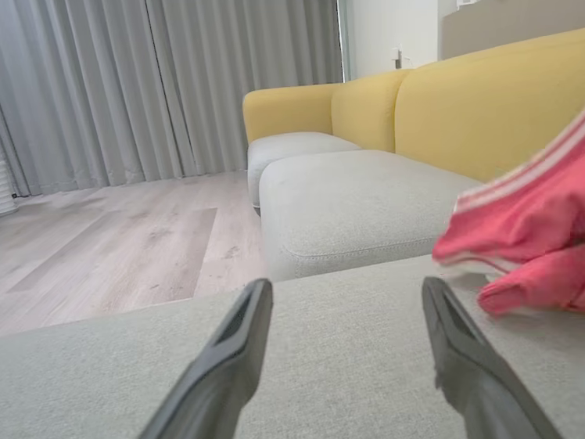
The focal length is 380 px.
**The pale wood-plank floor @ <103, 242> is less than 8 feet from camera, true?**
Yes.

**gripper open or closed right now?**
The gripper is open, with a wide gap between its fingers.

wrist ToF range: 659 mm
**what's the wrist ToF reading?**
659 mm

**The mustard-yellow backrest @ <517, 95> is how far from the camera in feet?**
Around 2.7 feet.

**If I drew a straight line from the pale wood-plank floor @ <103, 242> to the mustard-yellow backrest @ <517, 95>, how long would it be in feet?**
Around 6.1 feet.

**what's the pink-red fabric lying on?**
a light grey sofa seat

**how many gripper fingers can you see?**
two

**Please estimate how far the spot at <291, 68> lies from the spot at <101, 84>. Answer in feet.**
Around 5.1 feet.

